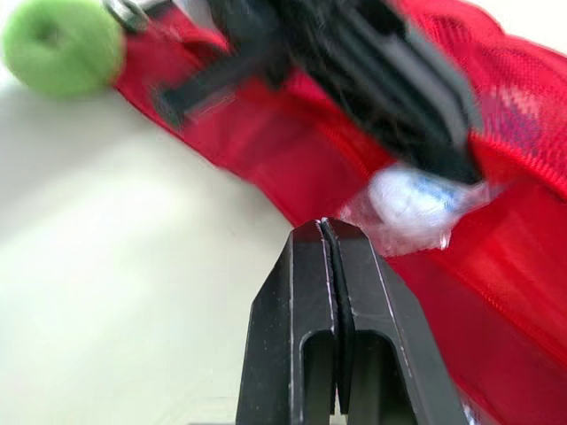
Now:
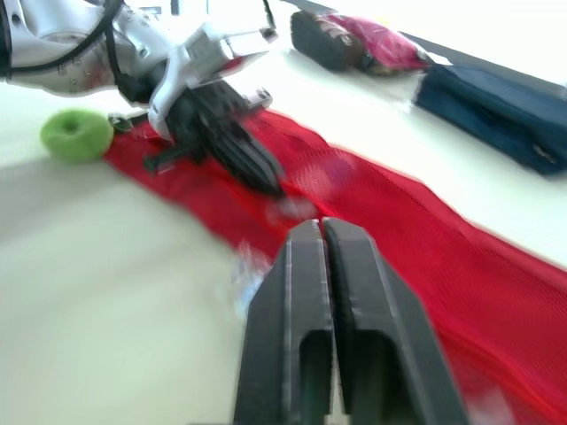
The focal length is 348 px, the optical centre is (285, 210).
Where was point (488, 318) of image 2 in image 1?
out of view
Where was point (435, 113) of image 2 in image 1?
out of view
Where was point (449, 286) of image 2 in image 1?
out of view
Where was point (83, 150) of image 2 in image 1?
[74, 75]
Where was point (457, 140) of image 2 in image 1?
out of view
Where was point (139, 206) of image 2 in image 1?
[175, 186]
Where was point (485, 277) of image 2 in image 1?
out of view
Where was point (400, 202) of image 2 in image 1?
out of view
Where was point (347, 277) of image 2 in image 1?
on the gripper
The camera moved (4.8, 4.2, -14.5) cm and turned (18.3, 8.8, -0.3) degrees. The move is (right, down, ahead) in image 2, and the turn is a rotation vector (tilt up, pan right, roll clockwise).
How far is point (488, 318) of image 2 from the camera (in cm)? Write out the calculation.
Same point in image 1: out of view, so can't triangulate
Depth by eye: about 24.1 cm
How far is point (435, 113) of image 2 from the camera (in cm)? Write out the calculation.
Same point in image 1: out of view, so can't triangulate
Depth by eye: about 51.3 cm
